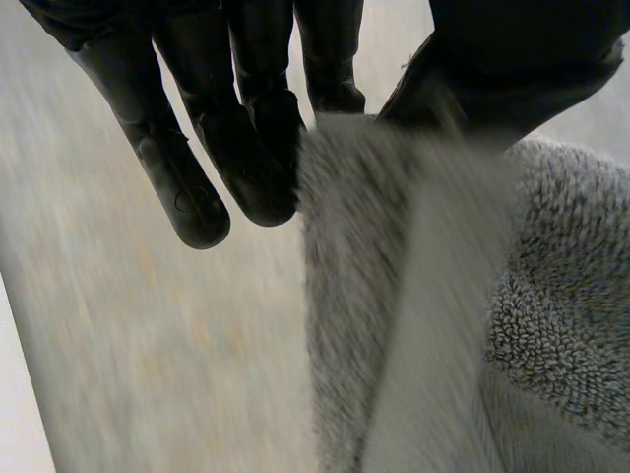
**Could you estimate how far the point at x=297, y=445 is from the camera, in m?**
0.628 metres

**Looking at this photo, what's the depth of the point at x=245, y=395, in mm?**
640 millimetres

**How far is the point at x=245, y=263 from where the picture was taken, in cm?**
69.9 centimetres

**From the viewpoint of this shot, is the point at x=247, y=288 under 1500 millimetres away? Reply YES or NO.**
YES

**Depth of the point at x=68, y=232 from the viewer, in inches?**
26.7 inches

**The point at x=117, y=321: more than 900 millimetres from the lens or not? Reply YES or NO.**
NO

